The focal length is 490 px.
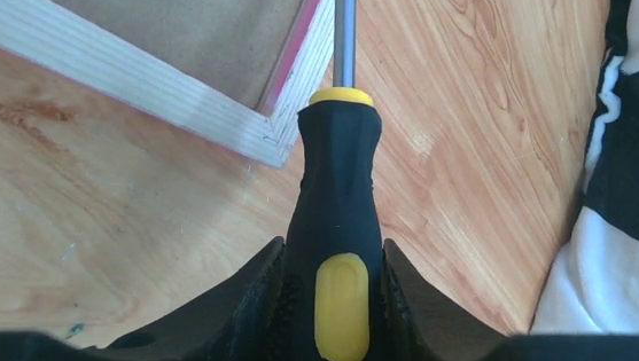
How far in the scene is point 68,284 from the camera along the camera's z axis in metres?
0.15

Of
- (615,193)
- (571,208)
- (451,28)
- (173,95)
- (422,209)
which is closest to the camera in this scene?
(173,95)

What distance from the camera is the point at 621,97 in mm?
414

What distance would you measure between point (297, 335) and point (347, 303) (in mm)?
12

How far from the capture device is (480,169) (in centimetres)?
30.5

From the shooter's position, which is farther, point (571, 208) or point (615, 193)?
point (571, 208)

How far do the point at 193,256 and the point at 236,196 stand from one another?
2.6 centimetres

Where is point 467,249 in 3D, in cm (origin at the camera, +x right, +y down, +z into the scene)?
(9.9, 4.6, 32.2)

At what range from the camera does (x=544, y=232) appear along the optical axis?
0.42 m

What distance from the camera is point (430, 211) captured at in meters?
0.28

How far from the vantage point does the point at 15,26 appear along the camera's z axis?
0.402 feet

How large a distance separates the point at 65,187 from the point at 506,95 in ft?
0.84

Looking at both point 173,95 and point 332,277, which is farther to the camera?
point 173,95

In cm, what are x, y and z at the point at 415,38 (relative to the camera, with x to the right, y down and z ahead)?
(4.5, -6.7, 22.9)

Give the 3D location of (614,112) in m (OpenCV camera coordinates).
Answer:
(0.260, -0.060, 0.416)

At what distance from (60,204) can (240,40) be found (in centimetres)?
7.4

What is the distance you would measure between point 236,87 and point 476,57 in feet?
0.51

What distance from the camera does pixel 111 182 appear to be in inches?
5.88

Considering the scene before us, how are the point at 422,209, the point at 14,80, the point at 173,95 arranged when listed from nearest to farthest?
the point at 14,80
the point at 173,95
the point at 422,209

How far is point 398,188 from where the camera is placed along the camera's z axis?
25.0 cm

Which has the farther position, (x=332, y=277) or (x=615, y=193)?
(x=615, y=193)

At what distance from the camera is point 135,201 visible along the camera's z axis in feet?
0.51

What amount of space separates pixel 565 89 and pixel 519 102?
78 mm
